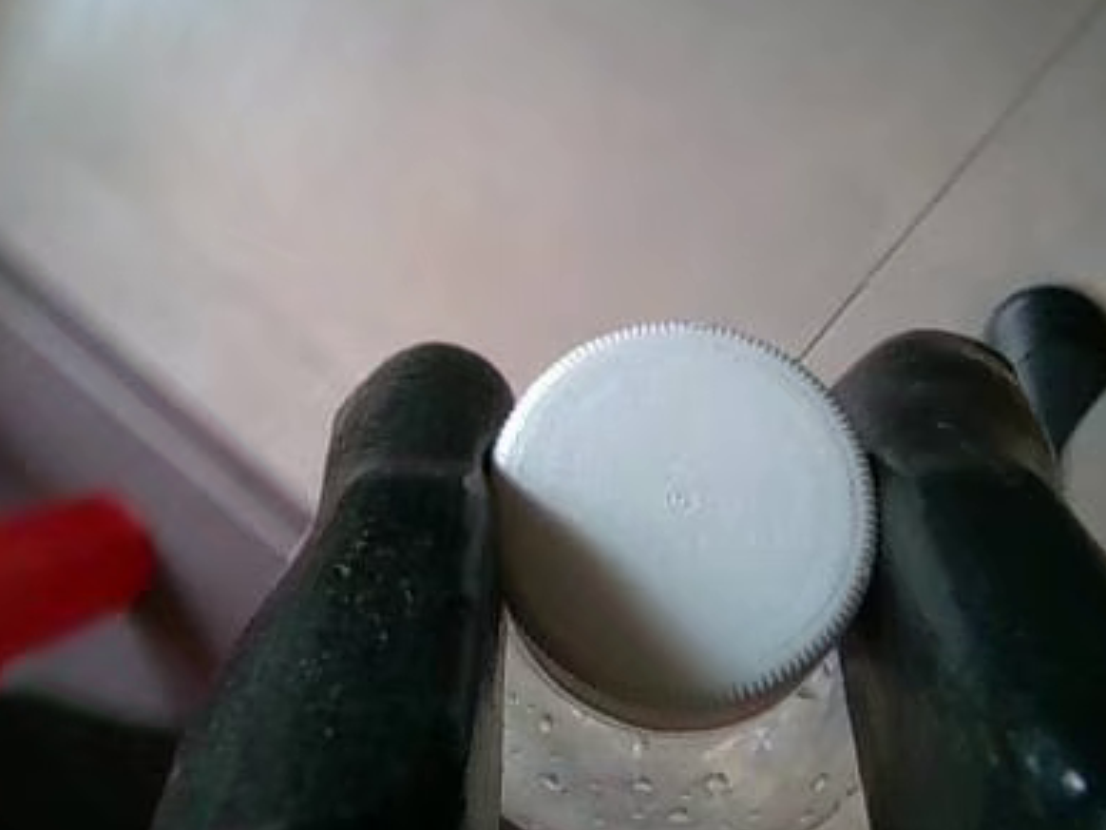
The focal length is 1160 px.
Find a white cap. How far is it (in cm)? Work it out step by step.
Position in the image: (682, 477)
Endpoints: (684, 326), (684, 725)
Span in pixels = 725 - 326 = 399 px
True span ≈ 2.8 cm
Distance = focal length * true span / span in pixels = 1160 * 2.8 / 399 = 8.1 cm
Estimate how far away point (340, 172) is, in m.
0.689
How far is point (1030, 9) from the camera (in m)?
0.577
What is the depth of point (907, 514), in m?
0.076
